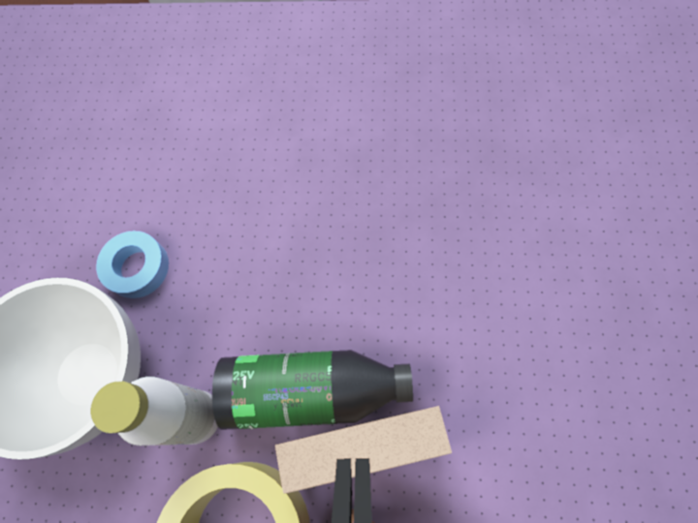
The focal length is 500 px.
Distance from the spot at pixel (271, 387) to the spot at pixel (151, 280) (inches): 6.5
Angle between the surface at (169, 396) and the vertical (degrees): 18
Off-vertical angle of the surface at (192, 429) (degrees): 0
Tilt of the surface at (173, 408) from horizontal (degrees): 73
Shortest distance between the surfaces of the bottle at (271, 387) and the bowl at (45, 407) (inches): 2.5
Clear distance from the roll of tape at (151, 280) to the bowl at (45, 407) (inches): 0.7
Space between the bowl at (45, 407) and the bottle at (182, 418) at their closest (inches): 0.6
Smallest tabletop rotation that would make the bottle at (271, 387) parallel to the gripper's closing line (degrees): 2
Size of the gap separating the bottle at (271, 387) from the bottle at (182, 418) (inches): 0.4
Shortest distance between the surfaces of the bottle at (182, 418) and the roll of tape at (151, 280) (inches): 4.0
